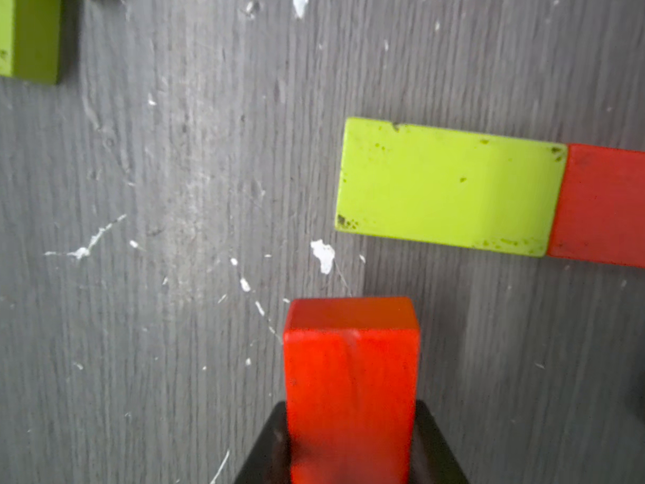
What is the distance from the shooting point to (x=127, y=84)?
4.46 inches

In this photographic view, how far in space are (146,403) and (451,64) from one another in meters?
0.151

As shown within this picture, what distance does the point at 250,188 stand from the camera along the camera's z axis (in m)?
0.116

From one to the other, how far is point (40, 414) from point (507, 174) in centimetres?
18.0

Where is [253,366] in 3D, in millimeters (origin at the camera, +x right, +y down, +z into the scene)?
(-24, 40, 131)

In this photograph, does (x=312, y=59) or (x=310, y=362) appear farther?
(x=312, y=59)

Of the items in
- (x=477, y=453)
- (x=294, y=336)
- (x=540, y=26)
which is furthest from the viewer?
(x=477, y=453)

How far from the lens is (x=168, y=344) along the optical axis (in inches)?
5.23

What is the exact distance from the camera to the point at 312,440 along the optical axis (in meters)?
0.081

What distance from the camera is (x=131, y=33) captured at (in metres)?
0.110

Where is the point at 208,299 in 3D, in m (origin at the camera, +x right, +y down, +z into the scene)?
(-0.038, 0.018, 0.127)

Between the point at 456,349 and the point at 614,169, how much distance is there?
69 millimetres

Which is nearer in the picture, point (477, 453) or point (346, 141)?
point (346, 141)

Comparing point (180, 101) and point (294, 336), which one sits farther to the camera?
point (180, 101)

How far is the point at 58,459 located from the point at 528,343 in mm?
177

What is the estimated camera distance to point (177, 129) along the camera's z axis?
115mm

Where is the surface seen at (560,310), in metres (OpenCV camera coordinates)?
(0.079, 0.021, 0.113)

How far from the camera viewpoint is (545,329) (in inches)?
4.52

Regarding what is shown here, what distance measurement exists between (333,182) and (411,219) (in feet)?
0.094

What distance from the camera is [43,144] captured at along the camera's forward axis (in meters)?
0.121

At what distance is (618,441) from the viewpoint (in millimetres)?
121

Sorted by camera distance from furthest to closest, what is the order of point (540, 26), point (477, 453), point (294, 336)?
point (477, 453), point (540, 26), point (294, 336)

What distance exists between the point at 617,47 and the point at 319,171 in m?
0.095
